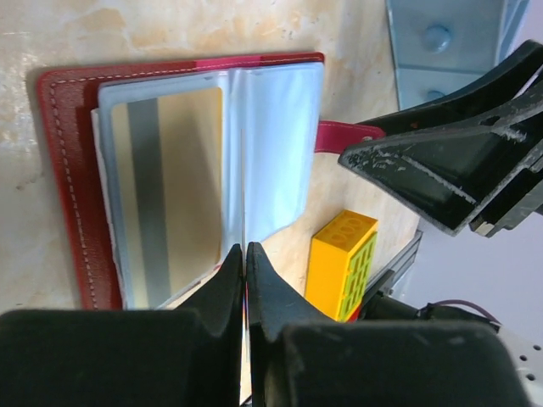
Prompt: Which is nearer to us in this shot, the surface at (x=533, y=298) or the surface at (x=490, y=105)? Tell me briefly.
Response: The surface at (x=490, y=105), I think.

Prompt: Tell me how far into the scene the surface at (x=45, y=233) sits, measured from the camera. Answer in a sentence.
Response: It's about 4.4 in away.

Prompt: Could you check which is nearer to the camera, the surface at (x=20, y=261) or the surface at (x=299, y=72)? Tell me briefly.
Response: Going with the surface at (x=20, y=261).

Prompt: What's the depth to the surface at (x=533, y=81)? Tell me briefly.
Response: Approximately 8.1 in.

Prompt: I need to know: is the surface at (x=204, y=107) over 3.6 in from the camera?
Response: yes

